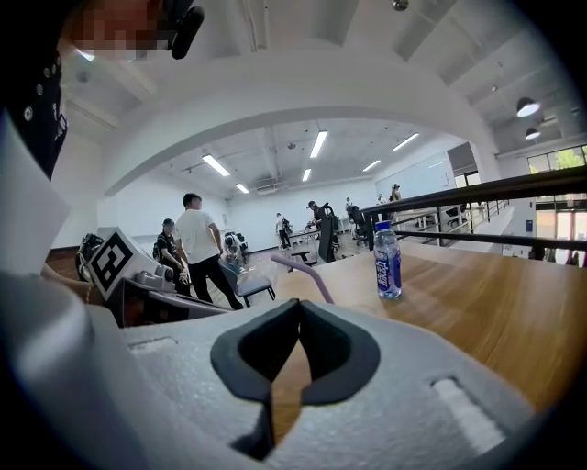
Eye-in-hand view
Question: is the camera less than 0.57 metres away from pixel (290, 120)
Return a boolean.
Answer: false

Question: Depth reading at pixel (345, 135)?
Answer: 3.76 metres

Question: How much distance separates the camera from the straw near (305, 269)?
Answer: 0.16 metres

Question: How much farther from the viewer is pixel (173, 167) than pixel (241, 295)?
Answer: 1.47 metres

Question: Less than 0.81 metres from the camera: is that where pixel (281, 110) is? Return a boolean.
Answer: false

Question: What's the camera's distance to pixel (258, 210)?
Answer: 5.56 metres

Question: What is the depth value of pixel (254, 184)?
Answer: 5.49 metres

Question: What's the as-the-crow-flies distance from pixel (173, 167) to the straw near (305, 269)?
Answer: 4.64 metres

